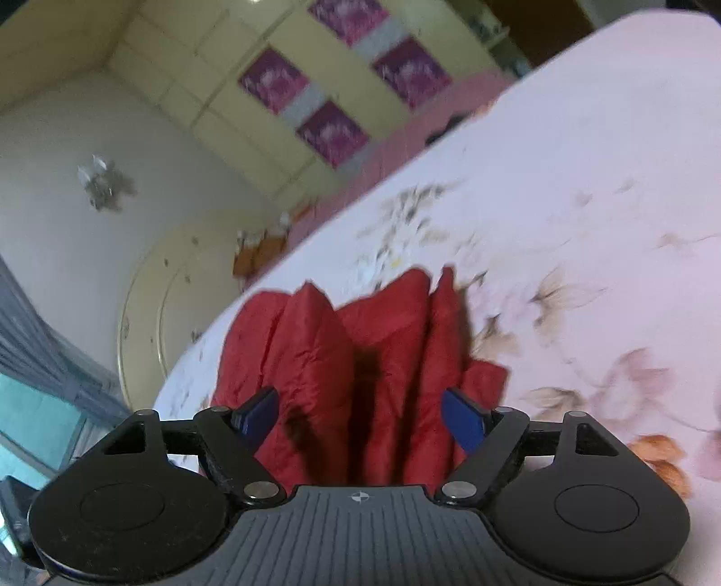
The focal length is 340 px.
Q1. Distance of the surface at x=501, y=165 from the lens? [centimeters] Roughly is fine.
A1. 35 cm or so.

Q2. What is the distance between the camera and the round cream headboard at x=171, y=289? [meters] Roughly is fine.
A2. About 1.60 m from the camera.

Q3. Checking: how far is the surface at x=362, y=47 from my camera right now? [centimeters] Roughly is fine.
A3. The surface at x=362, y=47 sits about 176 cm away.

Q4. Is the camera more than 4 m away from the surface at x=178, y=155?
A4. no

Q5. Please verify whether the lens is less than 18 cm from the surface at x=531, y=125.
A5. no

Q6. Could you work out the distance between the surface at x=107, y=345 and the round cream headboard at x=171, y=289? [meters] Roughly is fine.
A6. About 0.48 m apart.

